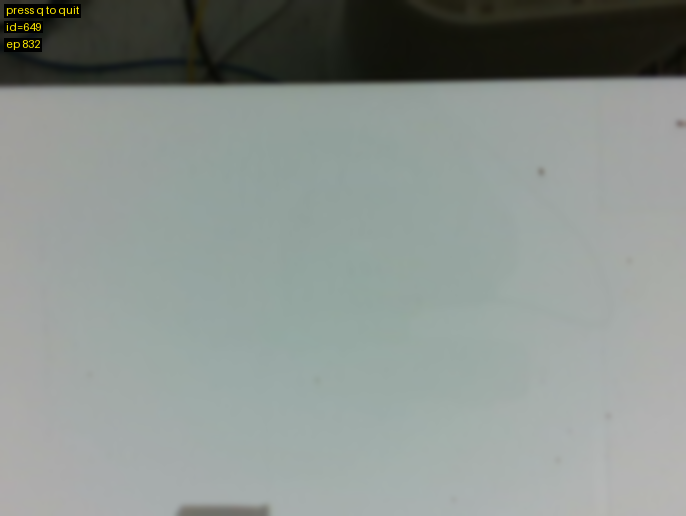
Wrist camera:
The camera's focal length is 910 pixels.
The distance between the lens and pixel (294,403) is 29.5 cm.
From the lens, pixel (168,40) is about 126.1 cm away.
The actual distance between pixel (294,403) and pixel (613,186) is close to 12.5 cm.
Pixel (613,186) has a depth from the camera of 30.2 cm.
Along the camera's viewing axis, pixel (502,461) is 29.7 cm out.
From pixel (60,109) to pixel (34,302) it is 6.3 cm.
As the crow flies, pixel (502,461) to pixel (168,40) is 107.0 cm.
